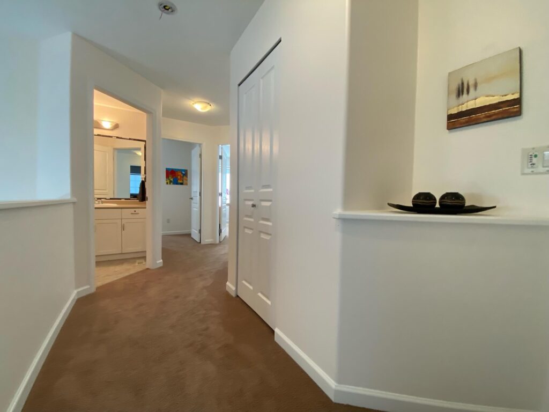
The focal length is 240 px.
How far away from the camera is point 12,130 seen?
2.43 m

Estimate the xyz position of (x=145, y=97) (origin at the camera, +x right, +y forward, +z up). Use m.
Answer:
(-1.68, 3.06, 1.41)

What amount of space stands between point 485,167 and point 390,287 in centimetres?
75

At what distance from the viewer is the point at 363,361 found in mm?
1142

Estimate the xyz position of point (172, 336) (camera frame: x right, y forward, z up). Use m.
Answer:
(-0.74, 1.73, -0.95)

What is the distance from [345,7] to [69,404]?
2317 millimetres

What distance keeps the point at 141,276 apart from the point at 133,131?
2.56m

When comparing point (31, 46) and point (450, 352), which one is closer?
point (450, 352)

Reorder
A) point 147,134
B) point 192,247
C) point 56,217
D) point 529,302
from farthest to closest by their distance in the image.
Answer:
point 192,247 → point 147,134 → point 56,217 → point 529,302

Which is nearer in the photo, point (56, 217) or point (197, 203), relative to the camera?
point (56, 217)

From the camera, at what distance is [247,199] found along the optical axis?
2.16 meters

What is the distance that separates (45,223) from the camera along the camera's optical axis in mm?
1607

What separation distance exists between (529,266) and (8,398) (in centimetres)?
228

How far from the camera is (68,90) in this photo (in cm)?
224

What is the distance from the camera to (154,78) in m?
3.04

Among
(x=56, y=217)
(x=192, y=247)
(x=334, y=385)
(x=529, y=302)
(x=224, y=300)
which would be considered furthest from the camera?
(x=192, y=247)

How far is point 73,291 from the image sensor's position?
2.27m

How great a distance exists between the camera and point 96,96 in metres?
3.36

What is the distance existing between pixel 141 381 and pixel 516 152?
7.16ft

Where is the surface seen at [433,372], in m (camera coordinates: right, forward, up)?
(0.72, 1.07, -0.75)

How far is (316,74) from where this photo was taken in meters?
1.30

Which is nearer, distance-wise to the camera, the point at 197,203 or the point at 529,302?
the point at 529,302

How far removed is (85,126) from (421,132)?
117 inches
